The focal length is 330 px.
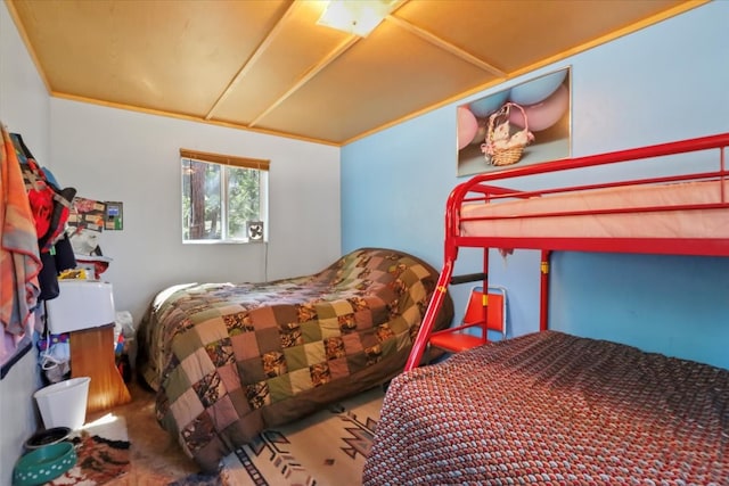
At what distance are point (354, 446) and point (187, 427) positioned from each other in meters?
0.84

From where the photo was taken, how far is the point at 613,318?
1.77 metres

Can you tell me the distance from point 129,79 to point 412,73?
6.27ft

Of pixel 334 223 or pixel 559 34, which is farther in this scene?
pixel 334 223

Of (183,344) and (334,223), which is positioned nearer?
(183,344)

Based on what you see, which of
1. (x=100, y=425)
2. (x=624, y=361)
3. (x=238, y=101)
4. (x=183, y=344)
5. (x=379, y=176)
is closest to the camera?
(x=624, y=361)

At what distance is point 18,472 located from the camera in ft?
4.76

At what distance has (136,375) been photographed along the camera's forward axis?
264cm

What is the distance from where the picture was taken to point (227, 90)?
242cm

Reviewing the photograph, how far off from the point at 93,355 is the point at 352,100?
2.56 metres

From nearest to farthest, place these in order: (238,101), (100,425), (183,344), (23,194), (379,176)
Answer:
(23,194) → (183,344) → (100,425) → (238,101) → (379,176)

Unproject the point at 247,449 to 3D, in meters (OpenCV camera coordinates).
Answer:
(-0.62, 1.10, 1.77)

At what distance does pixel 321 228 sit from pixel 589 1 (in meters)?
2.89

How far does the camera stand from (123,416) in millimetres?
2096

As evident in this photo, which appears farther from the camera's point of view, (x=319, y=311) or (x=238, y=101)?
(x=238, y=101)

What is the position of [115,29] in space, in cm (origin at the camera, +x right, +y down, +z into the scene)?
(-127, -109, 168)

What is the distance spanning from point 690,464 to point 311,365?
5.31 ft

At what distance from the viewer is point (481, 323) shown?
84.7 inches

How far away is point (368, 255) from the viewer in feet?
10.1

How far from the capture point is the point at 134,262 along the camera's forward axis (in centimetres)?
275

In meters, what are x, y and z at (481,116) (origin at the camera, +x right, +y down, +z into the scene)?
(0.84, -0.91, 2.39)

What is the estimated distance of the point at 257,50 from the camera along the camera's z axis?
1.89m

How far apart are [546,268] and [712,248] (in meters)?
1.14
